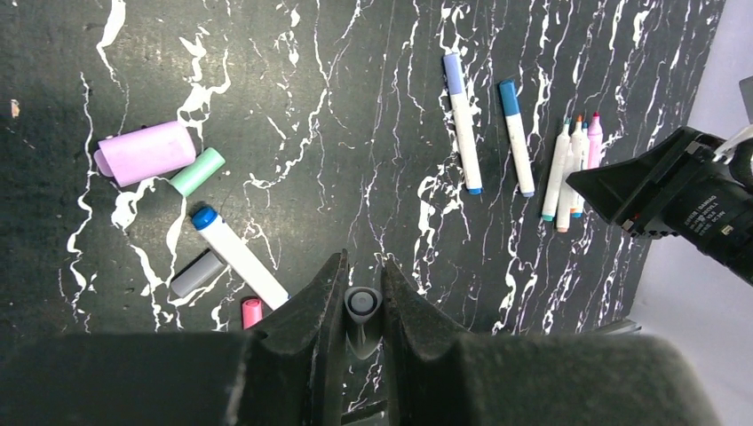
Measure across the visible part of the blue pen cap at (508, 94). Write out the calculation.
Real size ~ 3.1 cm
Endpoints: (505, 80), (513, 115)
Apparent size = sqrt((513 - 505)**2 + (115 - 80)**2) = 36 px
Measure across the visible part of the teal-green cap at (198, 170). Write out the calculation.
Real size ~ 3.1 cm
Endpoints: (176, 190), (218, 153)
Apparent size = sqrt((218 - 176)**2 + (190 - 153)**2) = 56 px
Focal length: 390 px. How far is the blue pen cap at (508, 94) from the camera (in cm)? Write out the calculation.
Distance = focal length * real size / apparent size = 390 * 3.1 / 36 = 33.6 cm
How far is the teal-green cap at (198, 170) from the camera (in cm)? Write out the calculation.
Distance = focal length * real size / apparent size = 390 * 3.1 / 56 = 21.6 cm
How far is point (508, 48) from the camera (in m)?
0.34
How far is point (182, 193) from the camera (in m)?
0.21
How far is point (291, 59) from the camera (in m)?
0.23
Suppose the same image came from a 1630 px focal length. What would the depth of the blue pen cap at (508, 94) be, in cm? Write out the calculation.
Distance = focal length * real size / apparent size = 1630 * 3.1 / 36 = 140.4 cm
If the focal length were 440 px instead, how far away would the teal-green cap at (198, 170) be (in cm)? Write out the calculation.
Distance = focal length * real size / apparent size = 440 * 3.1 / 56 = 24.4 cm
